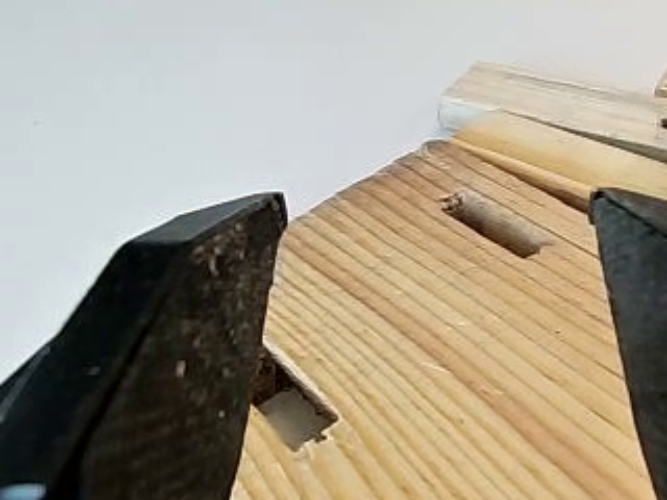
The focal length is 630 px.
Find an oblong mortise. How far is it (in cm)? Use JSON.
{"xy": [476, 211], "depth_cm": 22.7}
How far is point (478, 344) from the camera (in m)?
0.18
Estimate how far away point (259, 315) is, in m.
0.09
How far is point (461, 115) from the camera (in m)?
0.30
